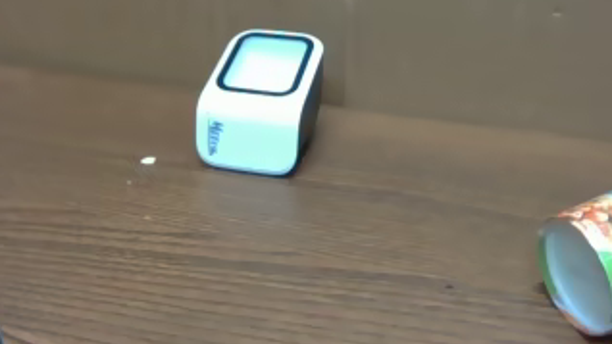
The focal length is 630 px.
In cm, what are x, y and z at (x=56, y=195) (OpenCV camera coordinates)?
(-19.7, 1.8, 49.4)

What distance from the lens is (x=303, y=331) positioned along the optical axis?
366 millimetres

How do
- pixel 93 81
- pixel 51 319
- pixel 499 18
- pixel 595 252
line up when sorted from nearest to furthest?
pixel 595 252 → pixel 51 319 → pixel 499 18 → pixel 93 81

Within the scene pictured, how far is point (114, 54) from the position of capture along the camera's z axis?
0.721 m

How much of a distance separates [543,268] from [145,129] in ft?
1.264

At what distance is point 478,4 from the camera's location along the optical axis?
0.569 meters

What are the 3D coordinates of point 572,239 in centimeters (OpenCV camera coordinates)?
(14.7, 3.7, 34.8)

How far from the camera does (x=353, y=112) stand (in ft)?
2.092

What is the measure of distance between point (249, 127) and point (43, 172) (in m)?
0.181

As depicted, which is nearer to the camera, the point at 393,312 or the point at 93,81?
the point at 393,312

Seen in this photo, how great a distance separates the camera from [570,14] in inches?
21.62

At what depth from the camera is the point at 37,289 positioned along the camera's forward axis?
1.300 ft

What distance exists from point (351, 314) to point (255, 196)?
0.150m

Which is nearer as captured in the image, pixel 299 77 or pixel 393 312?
pixel 393 312

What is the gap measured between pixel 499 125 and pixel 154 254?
36.1cm

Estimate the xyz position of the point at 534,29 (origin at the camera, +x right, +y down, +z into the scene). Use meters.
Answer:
(0.209, -0.131, 0.565)

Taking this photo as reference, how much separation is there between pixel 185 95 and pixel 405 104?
0.776ft

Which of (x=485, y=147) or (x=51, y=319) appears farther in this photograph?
(x=485, y=147)

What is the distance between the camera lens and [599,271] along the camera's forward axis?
1.092ft

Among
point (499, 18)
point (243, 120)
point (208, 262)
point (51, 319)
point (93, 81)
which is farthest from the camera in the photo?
point (93, 81)

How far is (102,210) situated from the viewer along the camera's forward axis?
0.475 metres

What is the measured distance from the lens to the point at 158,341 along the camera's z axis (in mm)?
359

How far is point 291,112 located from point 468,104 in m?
0.210
